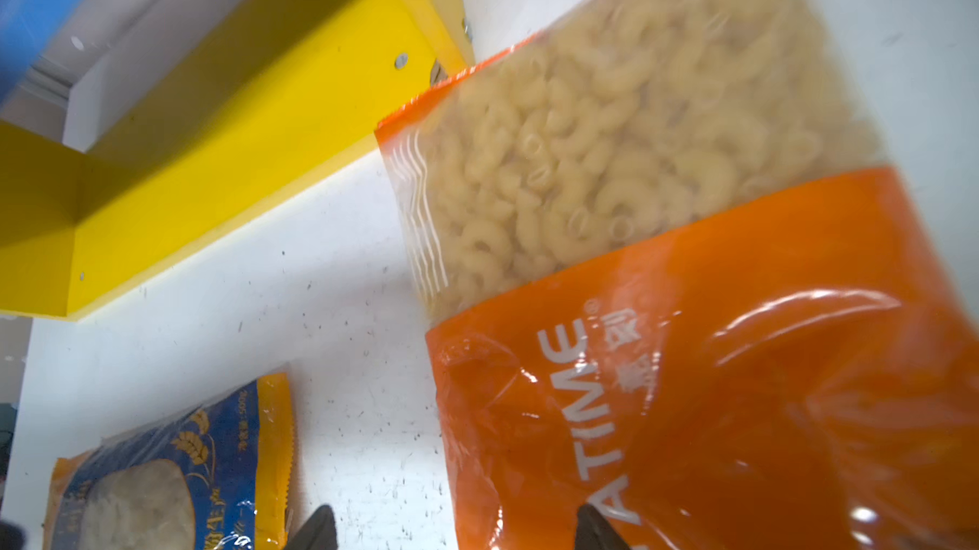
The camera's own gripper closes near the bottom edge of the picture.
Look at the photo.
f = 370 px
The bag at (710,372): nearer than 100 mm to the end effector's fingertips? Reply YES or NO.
YES.

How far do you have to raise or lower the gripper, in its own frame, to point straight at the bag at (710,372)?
24 mm up.

